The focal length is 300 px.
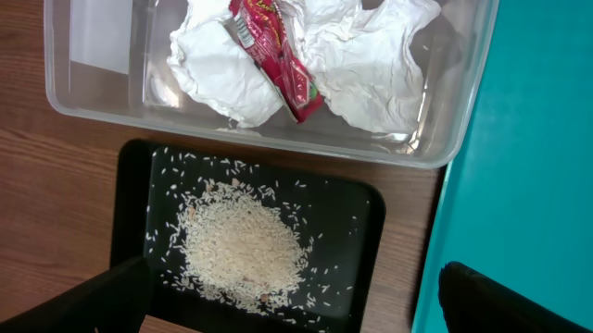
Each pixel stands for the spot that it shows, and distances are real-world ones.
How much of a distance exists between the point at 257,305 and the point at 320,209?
13.3cm

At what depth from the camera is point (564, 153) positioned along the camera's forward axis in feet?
0.841

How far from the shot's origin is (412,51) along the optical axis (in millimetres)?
266

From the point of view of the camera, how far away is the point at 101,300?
2.81 inches

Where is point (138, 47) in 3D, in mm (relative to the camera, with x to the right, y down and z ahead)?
(-169, -128, 318)

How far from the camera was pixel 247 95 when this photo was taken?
0.292 metres

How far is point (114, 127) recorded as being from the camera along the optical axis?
0.354 metres

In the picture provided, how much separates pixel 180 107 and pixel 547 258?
1.269ft

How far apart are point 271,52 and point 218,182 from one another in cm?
14.7

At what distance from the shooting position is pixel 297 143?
215 millimetres

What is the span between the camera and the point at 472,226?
0.278 m

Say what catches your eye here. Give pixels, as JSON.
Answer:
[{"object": "tub", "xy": [93, 109]}]

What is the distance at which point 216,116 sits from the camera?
316mm

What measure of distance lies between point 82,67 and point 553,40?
15.91 inches

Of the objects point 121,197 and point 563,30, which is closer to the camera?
point 563,30

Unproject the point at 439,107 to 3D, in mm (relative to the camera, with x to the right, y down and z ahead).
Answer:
(127, -53, 268)

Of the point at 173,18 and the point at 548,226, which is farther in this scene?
the point at 173,18
